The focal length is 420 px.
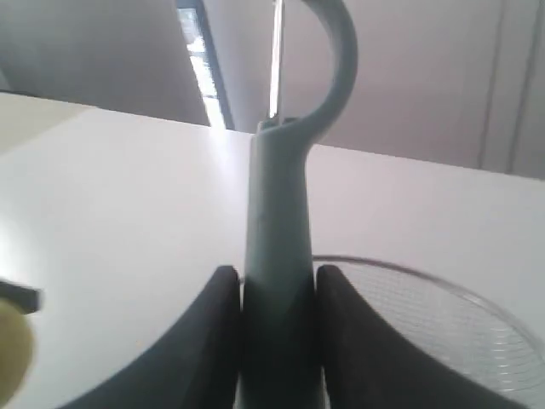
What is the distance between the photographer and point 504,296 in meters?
0.453

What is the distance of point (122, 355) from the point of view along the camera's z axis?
1.498 ft

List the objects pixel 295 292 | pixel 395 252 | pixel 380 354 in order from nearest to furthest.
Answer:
pixel 380 354 → pixel 295 292 → pixel 395 252

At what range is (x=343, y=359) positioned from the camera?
0.243ft

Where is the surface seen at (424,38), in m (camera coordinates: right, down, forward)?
(0.338, -0.327, 0.934)

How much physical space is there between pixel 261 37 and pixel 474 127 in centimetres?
62.4

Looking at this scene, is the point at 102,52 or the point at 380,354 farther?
the point at 102,52

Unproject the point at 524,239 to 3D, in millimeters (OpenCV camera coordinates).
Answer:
(306, 64, 512)

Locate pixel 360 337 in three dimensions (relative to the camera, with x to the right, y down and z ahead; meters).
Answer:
(0.017, 0.029, 0.080)

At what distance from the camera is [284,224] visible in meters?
0.114

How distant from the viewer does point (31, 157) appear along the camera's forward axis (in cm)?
90.0

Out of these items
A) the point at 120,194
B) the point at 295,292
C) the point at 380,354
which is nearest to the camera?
the point at 380,354

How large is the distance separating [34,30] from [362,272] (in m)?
1.758

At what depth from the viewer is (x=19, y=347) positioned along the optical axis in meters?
0.199

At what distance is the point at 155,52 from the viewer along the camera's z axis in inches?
55.36

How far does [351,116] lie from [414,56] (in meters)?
0.257

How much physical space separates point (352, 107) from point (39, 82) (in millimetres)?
1446

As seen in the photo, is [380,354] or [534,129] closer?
[380,354]

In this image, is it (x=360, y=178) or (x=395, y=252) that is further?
(x=360, y=178)

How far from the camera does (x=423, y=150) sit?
3.621 feet

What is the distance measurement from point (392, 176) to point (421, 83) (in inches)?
17.66

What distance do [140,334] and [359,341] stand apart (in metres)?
0.452

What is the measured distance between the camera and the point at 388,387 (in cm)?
6.4
